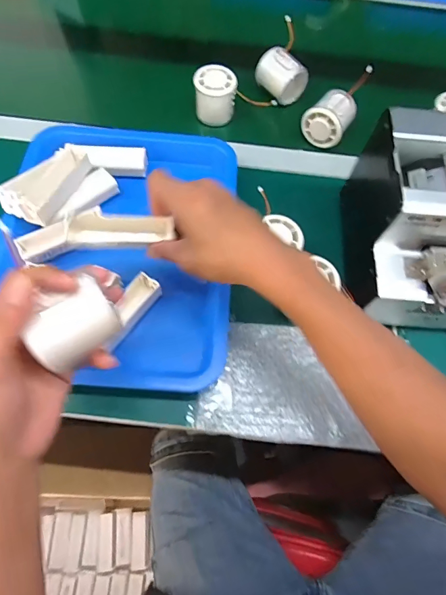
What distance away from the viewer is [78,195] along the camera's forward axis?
18.14 inches

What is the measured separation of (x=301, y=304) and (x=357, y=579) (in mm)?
484

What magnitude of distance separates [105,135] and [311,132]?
28.7 centimetres

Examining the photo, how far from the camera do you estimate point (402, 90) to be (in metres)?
0.852

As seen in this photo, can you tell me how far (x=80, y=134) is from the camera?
507 millimetres

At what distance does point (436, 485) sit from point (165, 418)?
24.7 cm

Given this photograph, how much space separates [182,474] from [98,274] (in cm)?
42.0

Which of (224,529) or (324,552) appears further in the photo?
(324,552)

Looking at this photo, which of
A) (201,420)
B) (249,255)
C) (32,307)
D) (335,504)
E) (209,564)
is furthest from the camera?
(335,504)

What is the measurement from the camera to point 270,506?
0.876 meters

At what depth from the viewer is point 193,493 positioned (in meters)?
0.573

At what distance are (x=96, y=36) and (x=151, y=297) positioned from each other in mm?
842

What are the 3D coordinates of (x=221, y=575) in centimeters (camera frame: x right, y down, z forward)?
(-0.2, 35.5, 48.6)

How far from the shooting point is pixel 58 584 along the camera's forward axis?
0.765 meters

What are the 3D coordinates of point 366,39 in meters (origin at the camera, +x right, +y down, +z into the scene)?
(0.354, -0.635, 0.937)

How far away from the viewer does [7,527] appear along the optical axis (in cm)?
26.4

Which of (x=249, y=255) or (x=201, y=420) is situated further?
(x=201, y=420)

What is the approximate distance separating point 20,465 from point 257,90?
593 millimetres

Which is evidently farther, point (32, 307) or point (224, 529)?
point (224, 529)

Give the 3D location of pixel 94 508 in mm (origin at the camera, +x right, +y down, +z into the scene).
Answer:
(-281, 462, 835)

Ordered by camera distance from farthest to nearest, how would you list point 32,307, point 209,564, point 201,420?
point 209,564, point 201,420, point 32,307

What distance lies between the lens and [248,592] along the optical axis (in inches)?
18.46

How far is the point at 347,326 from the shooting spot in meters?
0.282
